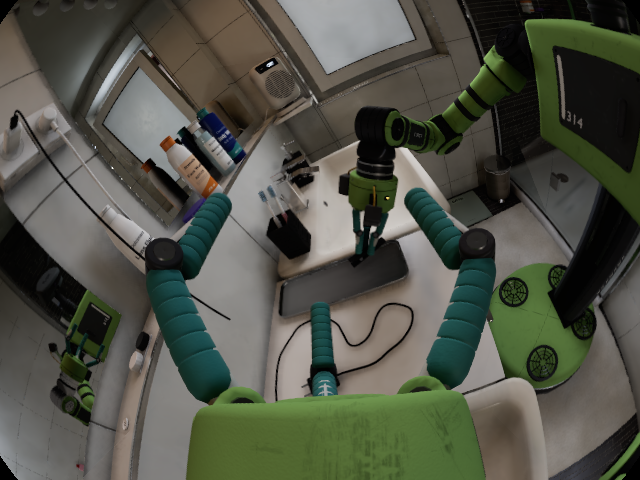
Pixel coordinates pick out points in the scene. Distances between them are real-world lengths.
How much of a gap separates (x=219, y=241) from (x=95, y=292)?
0.276m

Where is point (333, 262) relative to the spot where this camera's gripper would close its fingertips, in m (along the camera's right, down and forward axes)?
(0.031, 0.049, 0.394)

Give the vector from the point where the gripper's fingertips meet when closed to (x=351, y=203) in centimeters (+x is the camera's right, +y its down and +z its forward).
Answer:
(5.3, -6.4, 25.6)

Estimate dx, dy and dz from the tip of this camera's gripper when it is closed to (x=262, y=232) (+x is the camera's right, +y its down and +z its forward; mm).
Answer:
(-157, -23, 494)

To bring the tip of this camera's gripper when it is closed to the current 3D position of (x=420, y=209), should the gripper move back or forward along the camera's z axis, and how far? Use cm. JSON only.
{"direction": "back", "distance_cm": 3.3}

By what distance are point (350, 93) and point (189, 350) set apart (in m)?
1.299

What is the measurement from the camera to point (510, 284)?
2.385 feet

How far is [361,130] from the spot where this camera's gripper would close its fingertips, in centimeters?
26.6

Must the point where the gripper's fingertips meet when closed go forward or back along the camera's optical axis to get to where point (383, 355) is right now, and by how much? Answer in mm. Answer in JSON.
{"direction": "forward", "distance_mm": 206}

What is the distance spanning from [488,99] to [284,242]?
58.2 centimetres

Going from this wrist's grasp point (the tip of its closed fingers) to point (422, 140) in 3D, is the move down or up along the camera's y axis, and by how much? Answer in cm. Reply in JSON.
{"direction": "up", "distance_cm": 20.0}

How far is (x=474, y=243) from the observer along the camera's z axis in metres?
0.067

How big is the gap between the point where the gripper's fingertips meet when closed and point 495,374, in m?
0.324

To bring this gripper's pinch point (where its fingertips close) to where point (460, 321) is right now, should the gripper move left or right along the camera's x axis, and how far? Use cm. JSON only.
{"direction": "right", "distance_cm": 4.0}

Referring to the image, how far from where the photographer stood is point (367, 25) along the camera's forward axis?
32.80 inches

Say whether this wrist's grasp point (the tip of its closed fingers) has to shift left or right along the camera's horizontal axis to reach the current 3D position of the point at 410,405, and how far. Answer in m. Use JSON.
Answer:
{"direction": "right", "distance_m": 0.016}

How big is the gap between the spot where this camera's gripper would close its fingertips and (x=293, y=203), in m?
0.628

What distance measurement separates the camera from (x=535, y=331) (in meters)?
0.552

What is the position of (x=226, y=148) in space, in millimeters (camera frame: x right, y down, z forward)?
(-288, -282, 640)

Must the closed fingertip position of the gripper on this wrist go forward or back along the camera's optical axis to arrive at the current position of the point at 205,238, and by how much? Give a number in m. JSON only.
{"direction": "back", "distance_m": 0.048}
